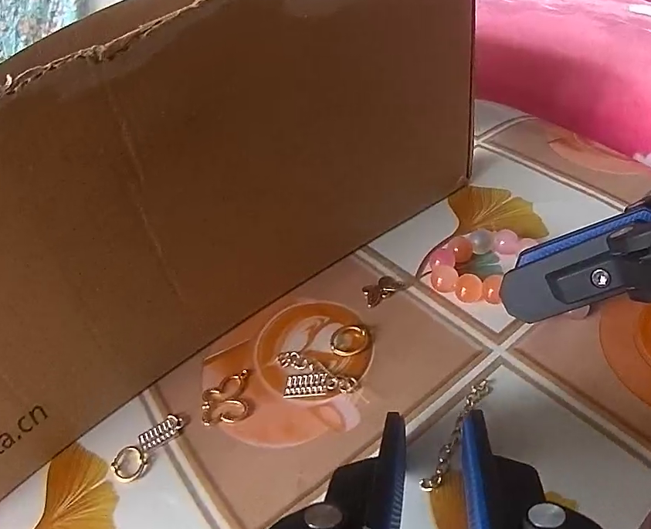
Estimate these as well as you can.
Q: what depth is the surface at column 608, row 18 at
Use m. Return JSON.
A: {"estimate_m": 0.32}
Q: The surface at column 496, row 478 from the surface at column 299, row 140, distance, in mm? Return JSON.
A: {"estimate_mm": 113}
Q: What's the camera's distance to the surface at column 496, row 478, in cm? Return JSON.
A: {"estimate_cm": 8}
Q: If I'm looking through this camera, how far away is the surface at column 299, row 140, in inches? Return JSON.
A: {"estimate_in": 6}
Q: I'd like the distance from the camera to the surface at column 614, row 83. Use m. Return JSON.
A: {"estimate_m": 0.26}
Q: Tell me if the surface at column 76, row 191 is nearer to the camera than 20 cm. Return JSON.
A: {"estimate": true}
